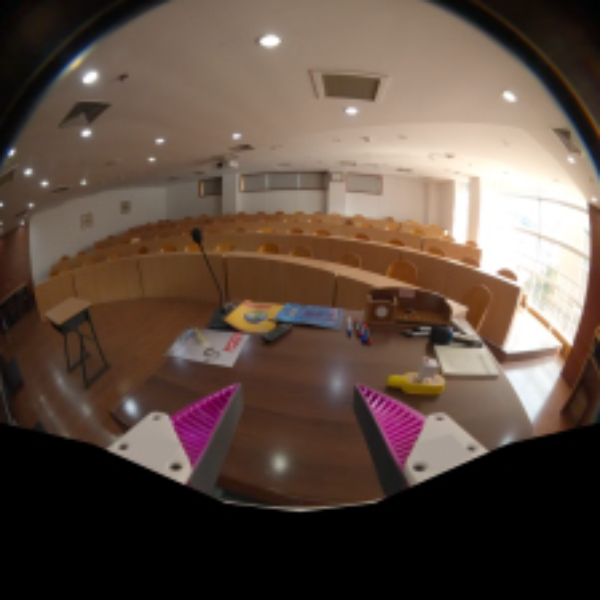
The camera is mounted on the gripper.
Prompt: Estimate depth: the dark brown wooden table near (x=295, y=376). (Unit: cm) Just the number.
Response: 66.9

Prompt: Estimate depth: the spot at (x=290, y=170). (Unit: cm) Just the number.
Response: 630.3

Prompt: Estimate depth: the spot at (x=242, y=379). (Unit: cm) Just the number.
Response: 64.7

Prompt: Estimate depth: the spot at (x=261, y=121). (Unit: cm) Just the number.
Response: 204.1

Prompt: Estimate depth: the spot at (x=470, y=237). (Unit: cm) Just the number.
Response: 470.2

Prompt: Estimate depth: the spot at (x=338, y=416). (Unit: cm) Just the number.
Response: 52.1

